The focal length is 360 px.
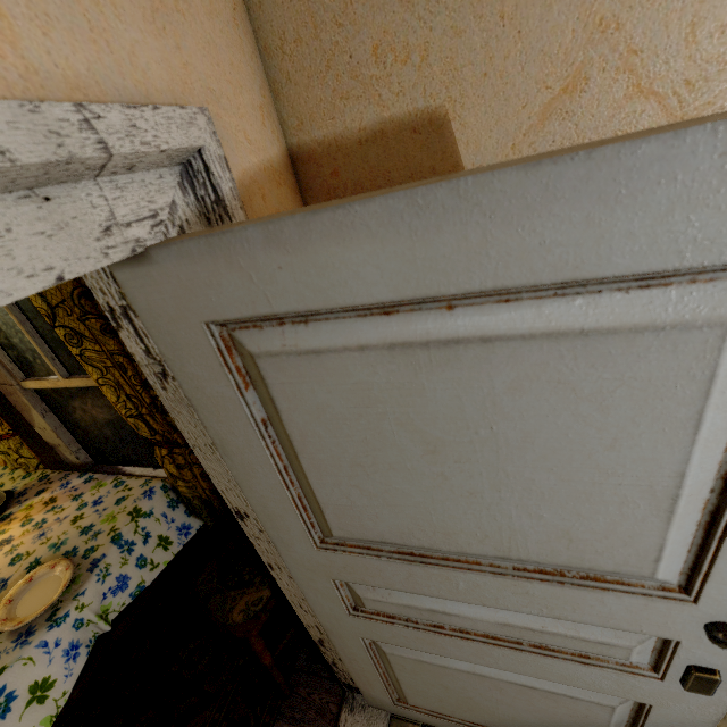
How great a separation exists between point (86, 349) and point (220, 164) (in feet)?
4.24

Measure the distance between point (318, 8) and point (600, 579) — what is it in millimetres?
1441

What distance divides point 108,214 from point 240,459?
56 cm

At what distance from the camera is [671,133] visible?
0.35m

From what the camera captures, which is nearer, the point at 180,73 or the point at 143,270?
the point at 143,270

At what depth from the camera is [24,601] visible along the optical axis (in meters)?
1.56

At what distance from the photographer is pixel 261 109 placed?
946 millimetres

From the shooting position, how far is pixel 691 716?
94 cm

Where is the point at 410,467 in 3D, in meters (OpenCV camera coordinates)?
(0.09, 0.20, 0.71)

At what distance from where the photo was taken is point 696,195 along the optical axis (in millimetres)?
374

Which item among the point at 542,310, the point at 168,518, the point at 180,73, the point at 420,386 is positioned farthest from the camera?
the point at 168,518

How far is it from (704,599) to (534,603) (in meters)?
0.32

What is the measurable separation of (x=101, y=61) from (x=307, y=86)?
55cm

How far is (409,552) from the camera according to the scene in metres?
0.91

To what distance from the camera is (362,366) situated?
61 centimetres

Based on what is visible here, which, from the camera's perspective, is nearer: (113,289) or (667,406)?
(667,406)

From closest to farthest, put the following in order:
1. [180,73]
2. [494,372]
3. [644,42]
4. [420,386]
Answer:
[494,372], [420,386], [180,73], [644,42]

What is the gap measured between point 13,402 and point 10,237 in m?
2.59

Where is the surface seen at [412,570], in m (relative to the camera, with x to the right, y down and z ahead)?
(0.13, 0.53, 0.92)

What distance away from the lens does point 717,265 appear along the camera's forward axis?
40 centimetres

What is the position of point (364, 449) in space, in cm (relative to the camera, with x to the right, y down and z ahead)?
(0, 17, 72)

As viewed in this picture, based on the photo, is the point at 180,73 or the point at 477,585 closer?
the point at 180,73

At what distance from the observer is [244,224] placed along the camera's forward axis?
54 centimetres
